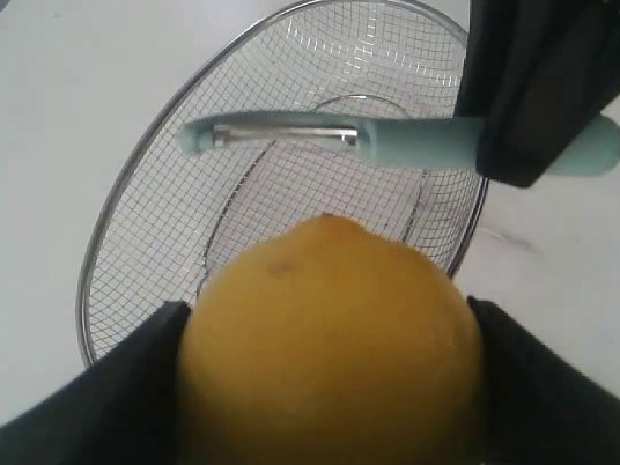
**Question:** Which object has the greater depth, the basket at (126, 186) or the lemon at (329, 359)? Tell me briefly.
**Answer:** The basket.

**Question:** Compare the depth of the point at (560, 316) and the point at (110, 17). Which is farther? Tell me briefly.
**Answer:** The point at (110, 17) lies farther out.

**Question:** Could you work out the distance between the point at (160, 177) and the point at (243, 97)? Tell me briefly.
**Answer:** About 3.3 inches.

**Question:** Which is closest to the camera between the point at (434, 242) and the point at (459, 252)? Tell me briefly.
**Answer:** That's the point at (459, 252).

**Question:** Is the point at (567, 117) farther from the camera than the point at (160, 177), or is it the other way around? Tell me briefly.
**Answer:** The point at (160, 177) is the more distant one.

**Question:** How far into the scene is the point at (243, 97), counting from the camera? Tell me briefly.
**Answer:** 16.2 inches.

